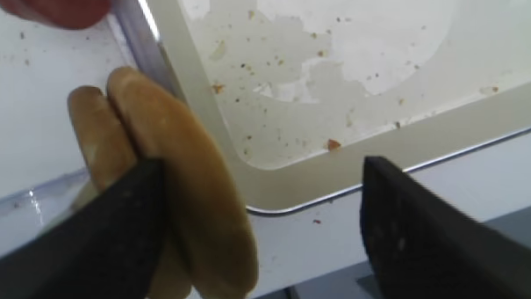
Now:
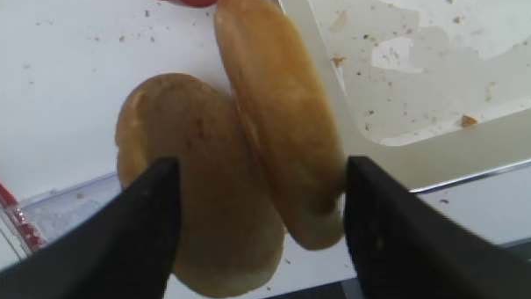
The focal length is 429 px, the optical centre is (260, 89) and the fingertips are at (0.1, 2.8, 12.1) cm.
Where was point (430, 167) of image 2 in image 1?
[298, 188]
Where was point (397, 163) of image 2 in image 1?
[270, 185]
